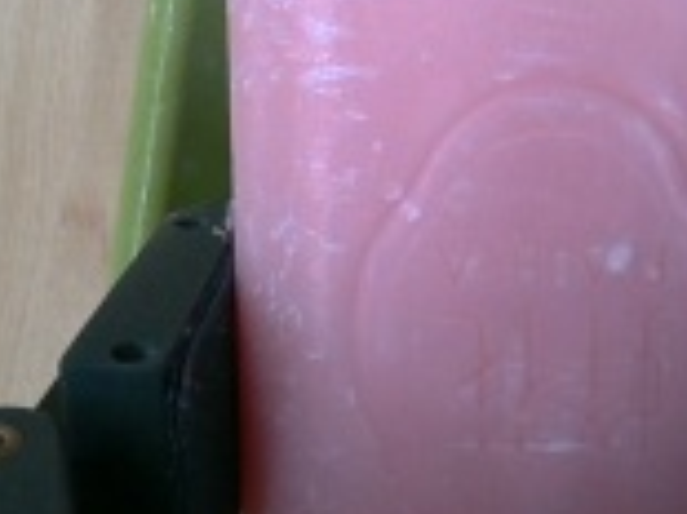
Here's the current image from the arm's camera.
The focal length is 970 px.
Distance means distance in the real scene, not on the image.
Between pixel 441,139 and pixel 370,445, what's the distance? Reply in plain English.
The Euclidean distance from pixel 441,139 to pixel 370,445 measures 22 mm.
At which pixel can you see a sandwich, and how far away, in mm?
I don't see any sandwich in this image.
